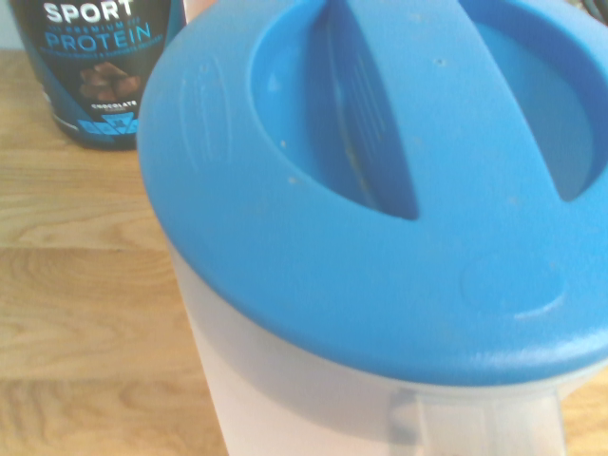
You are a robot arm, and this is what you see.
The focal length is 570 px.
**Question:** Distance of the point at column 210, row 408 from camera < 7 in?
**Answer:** No

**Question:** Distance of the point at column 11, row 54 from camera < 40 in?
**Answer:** Yes

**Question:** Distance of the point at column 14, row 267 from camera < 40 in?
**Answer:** Yes

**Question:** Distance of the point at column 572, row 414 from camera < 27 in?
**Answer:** Yes

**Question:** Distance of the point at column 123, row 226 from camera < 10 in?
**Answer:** No

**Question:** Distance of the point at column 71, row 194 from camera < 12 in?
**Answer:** No

